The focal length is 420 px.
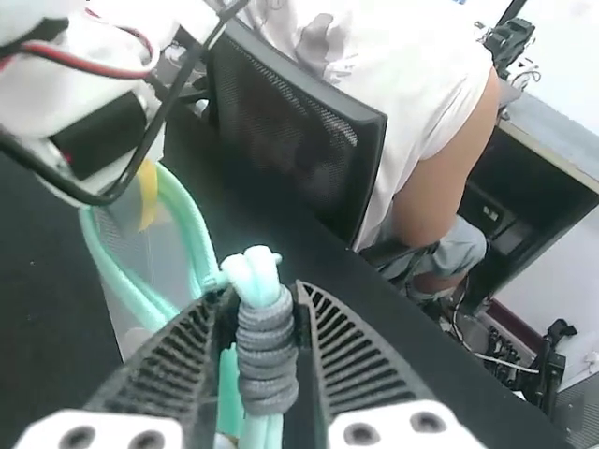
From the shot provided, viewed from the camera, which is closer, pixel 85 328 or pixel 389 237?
pixel 85 328

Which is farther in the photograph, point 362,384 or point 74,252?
point 74,252

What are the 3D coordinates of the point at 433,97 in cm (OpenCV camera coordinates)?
(14.3, -14.4, 47.8)

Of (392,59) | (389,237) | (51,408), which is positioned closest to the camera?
(51,408)

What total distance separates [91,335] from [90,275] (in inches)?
2.17

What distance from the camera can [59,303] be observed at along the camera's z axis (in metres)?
0.332

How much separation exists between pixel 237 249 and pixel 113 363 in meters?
0.156

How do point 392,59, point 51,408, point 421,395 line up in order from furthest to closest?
point 392,59
point 51,408
point 421,395

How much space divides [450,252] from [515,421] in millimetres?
437

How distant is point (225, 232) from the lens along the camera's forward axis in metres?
0.441

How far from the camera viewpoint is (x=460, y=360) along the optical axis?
0.444 meters

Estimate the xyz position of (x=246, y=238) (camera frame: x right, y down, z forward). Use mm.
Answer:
(-64, 14, 447)

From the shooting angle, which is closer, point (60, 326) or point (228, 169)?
point (60, 326)

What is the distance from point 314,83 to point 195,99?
22.4cm

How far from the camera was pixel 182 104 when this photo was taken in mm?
554

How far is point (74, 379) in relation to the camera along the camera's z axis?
0.302 metres

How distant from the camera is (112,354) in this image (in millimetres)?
323

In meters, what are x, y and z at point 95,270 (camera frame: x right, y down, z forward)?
(-0.180, 0.039, 0.361)

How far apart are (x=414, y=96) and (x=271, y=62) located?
16.5 cm

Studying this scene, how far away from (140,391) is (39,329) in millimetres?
286

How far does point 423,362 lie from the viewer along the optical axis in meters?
0.427

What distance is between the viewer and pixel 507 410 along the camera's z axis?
16.66 inches

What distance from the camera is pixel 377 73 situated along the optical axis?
0.476 meters
